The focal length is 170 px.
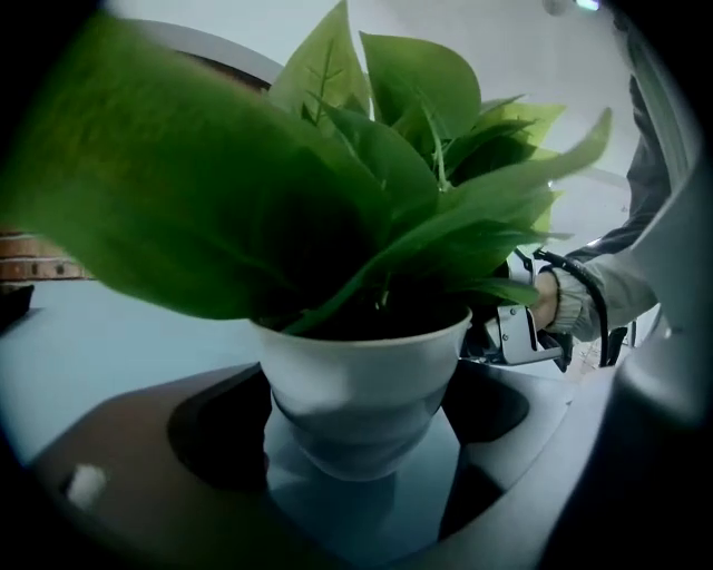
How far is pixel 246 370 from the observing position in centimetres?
8.6

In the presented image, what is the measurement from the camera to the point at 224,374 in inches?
2.90

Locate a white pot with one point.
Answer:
[360, 393]

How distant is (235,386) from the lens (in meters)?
0.067
